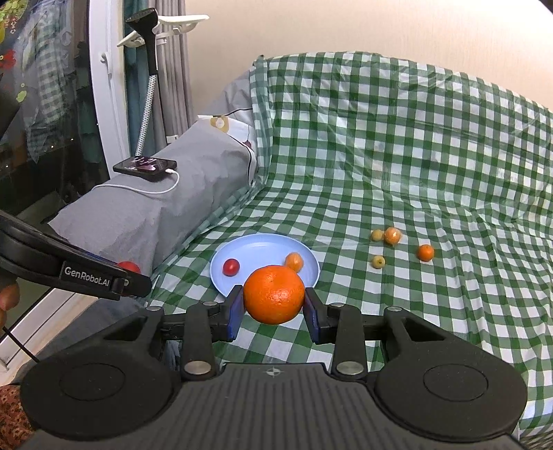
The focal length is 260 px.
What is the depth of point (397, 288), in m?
0.438
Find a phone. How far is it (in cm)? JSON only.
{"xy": [147, 168], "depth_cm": 48.1}
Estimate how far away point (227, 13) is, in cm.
78.8
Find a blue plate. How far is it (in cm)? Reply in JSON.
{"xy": [258, 250], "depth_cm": 52.1}
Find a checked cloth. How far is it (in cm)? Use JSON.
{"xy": [367, 141], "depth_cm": 70.2}
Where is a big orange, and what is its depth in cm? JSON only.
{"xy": [273, 291], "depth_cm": 12.5}
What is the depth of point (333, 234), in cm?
57.9
